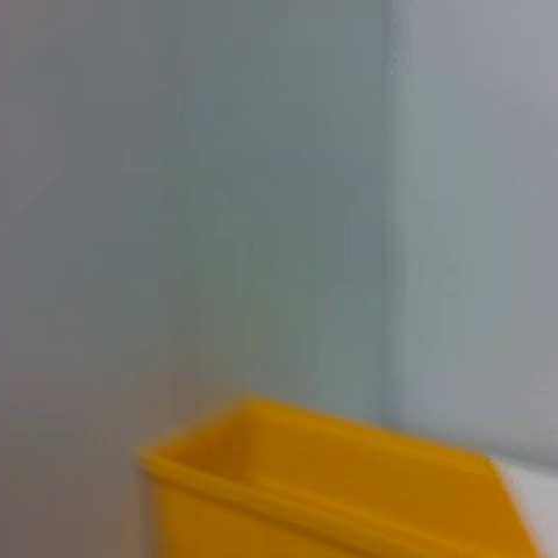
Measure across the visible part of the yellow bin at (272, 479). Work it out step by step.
True size ≈ 22.7 cm
Opposite edges: (152, 478), (500, 478)
Size in the image = 500 - 152 = 348 px
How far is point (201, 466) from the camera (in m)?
0.478
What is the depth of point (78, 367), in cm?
39.3
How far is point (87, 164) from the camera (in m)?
0.387
